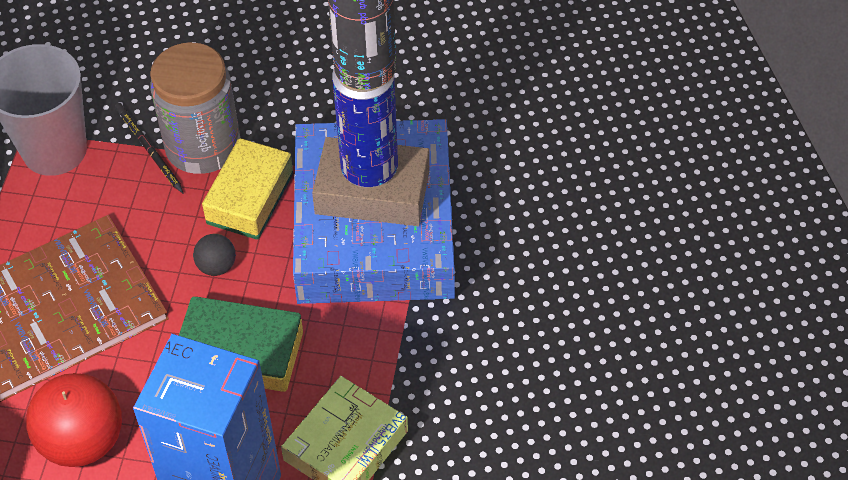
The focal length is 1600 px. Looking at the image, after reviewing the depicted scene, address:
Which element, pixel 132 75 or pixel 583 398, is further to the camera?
pixel 132 75

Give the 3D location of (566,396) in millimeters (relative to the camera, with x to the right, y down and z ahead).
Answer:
(128, 141, 1438)

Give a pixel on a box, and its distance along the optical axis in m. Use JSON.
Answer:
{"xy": [206, 415], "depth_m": 1.206}

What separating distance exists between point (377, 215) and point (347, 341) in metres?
0.119

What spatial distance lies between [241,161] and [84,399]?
1.007 feet

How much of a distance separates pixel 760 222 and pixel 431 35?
15.76 inches

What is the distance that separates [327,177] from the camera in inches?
57.98

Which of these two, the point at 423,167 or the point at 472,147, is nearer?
the point at 423,167

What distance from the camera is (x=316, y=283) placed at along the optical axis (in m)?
1.470

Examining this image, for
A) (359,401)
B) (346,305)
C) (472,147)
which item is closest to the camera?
(359,401)

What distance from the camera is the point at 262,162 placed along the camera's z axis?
5.088ft

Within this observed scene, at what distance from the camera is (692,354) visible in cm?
146.1

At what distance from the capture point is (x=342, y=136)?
1415 millimetres

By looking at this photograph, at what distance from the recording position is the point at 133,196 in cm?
157.2

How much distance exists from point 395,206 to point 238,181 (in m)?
0.172

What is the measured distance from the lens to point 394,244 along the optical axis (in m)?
1.472

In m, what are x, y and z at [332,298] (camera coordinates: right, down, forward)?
(-0.085, 0.055, 1.491)

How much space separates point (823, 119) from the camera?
2664mm
